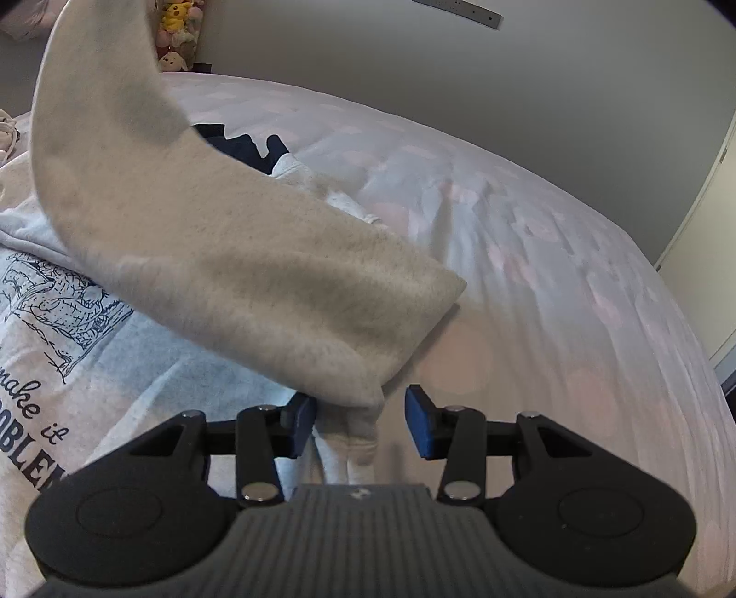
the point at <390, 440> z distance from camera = 0.163 meters.
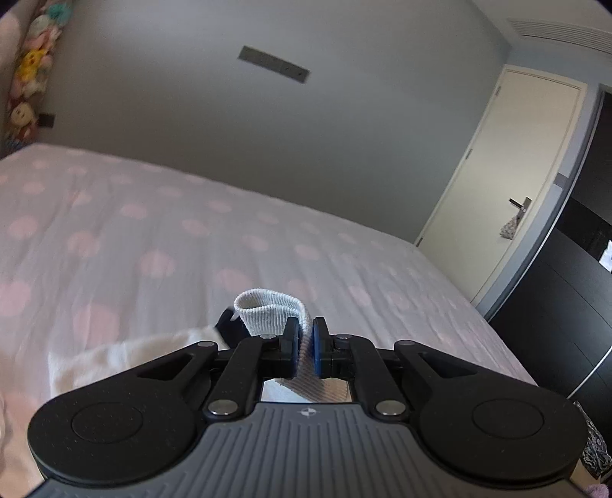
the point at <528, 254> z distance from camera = 1.437 meters.
